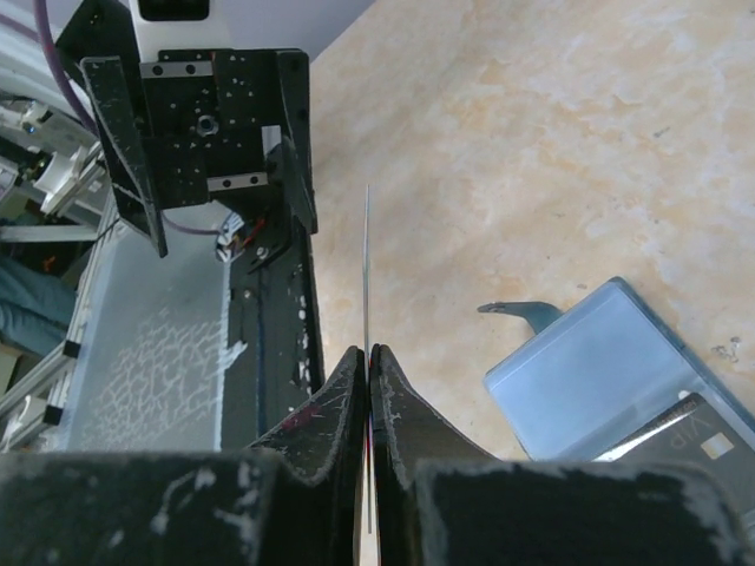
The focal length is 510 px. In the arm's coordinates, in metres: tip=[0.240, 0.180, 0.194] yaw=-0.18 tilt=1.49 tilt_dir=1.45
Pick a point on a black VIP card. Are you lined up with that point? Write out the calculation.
Black VIP card: pixel (687, 436)
Spot straight below the gripper: (582, 482)
Offset right in the image ~ 0.057 m
Offset up in the image ~ 0.008 m
Image right, in the arm's axes = (cos(yaw), sin(yaw)) = (cos(-0.18), sin(-0.18)) = (0.984, -0.179)
Image up, in the arm's axes = (-sin(yaw), cos(yaw)) = (0.179, 0.984)
Move = offset right * image right + offset up * image up = 0.057 * (0.984, -0.179) + 0.008 * (0.179, 0.984) = (0.058, -0.002) m
Target = tip + move = (0.240, 0.180) + (0.058, -0.002) = (0.298, 0.178) m
Distance to move = sqrt(0.058**2 + (-0.002)**2) = 0.058 m
Lined up (within 0.02 m)? 0.058 >= 0.02, so no
